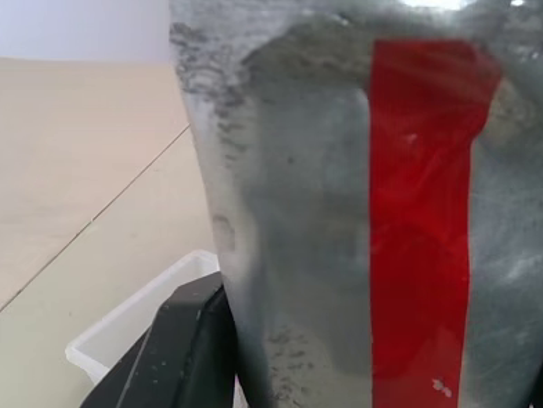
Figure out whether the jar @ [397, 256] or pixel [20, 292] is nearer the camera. The jar @ [397, 256]
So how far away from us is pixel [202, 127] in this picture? 6.7 cm
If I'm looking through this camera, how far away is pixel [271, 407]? 8.0 cm
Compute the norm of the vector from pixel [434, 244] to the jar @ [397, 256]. 0.4 cm
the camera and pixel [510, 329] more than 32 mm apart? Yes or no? Yes
